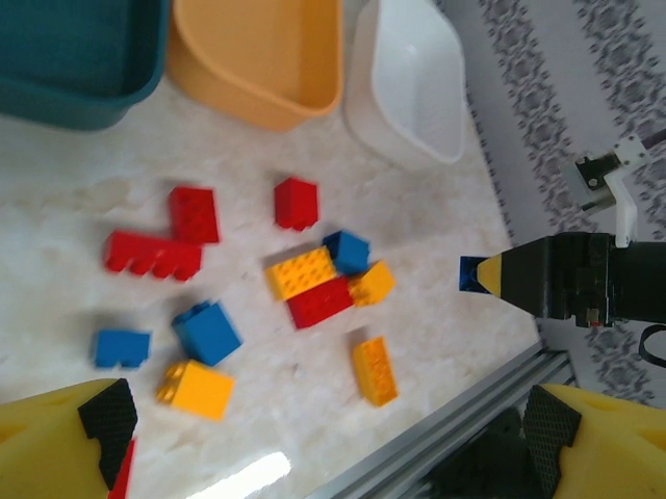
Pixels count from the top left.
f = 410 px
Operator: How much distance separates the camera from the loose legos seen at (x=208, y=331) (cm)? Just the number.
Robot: 29.9
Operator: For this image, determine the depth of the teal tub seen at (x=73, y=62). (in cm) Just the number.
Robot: 31.0
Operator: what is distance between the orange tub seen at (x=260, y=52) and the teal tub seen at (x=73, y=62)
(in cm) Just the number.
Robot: 18.5
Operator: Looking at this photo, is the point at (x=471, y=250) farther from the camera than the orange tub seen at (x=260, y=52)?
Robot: yes
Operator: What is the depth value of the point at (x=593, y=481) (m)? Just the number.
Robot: 0.071
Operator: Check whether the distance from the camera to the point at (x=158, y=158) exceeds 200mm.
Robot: yes
